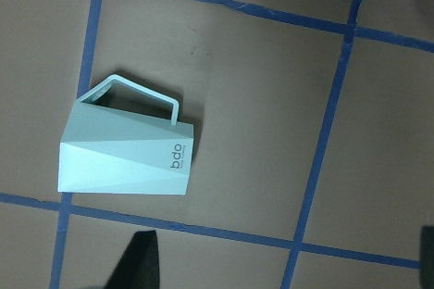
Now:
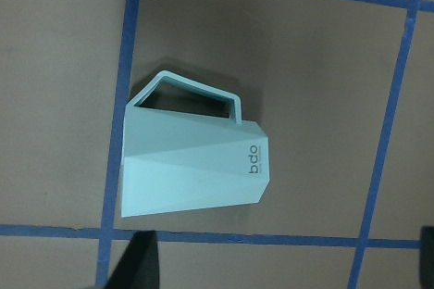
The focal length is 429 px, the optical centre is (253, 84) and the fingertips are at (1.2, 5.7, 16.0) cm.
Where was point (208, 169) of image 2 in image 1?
[134, 160]
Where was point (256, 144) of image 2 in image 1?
[181, 143]
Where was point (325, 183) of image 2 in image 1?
[261, 187]
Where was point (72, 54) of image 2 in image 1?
[42, 55]
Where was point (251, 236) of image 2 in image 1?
[191, 226]
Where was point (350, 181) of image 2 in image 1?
[285, 187]
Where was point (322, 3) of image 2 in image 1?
[262, 25]
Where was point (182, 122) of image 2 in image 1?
[119, 119]
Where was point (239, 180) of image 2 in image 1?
[161, 172]
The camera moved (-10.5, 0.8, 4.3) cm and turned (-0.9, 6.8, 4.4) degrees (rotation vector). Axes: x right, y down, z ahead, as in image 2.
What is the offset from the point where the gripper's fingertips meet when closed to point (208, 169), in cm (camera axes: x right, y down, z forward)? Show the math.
In image 1: (134, 160)
Lens distortion: small
Corrected for the turn = (134, 160) rotated by (0.9, -6.8, -4.4) degrees = (84, 167)
Disparity in x = 84 - 208 = -124 px
Pixels from centre = 84 - 253 = -169 px
Depth = (focal length * move right - pixels from centre * move ahead) / disparity = (429 * (-10.5) - (-169) * 4.3) / (-124) = (-4504.5 - (-726.7)) / (-124) = -3777.8 / (-124) = 30.5 cm
Right of the camera = (x - centre x) * depth / focal length = (208 - 253) * 30.5 / 429 = -3.2 cm
Down from the camera = (y - centre y) * depth / focal length = (169 - 84) * 30.5 / 429 = 6.0 cm
From the fingertips = (right, down, depth) - fingertips = (-3.2, 6.0, 30.5) - (1.2, 5.7, 16.0) = (-4.4, 0.3, 14.5) cm
Between the fingers? no
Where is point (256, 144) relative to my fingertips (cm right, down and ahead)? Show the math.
In image 1: (181, 143)
Lens distortion: small
Corrected for the turn = (181, 143) rotated by (0.9, -6.8, -4.4) degrees = (132, 145)
Disparity in x = 132 - 256 = -124 px
Pixels from centre = 132 - 253 = -121 px
Depth = (focal length * move right - pixels from centre * move ahead) / disparity = (429 * (-10.5) - (-121) * 4.3) / (-124) = (-4504.5 - (-520.3)) / (-124) = -3984.2 / (-124) = 32.1 cm
Right of the camera = (x - centre x) * depth / focal length = (256 - 253) * 32.1 / 429 = 0.2 cm
Down from the camera = (y - centre y) * depth / focal length = (144 - 84) * 32.1 / 429 = 4.5 cm
From the fingertips = (right, down, depth) - fingertips = (0.2, 4.5, 32.1) - (1.2, 5.7, 16.0) = (-1.0, -1.2, 16.1) cm
Between the fingers? no
